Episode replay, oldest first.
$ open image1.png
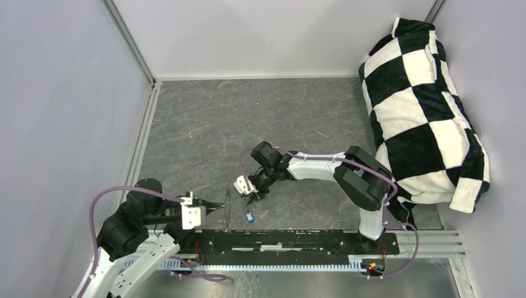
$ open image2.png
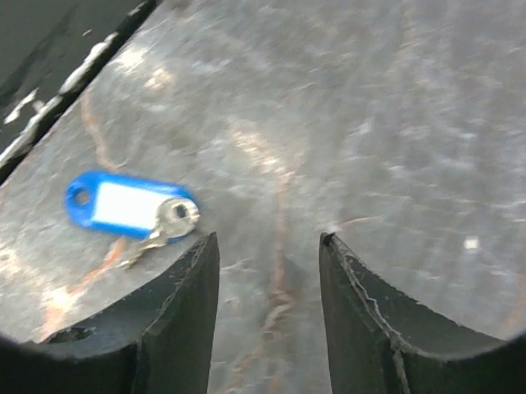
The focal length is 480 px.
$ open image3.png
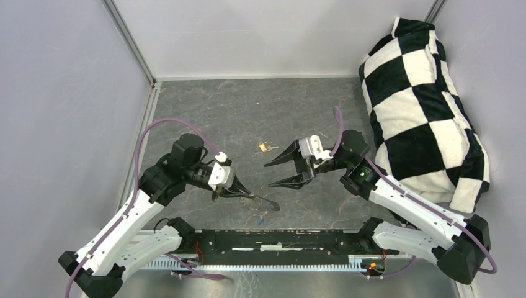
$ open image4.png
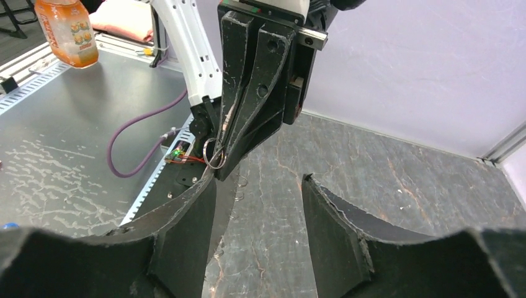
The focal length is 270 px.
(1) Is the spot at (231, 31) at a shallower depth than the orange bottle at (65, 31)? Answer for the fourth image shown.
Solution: Yes
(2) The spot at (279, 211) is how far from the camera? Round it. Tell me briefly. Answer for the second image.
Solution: Around 7 inches.
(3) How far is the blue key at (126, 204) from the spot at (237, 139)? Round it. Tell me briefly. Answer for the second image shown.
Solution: Looks like 2 inches.
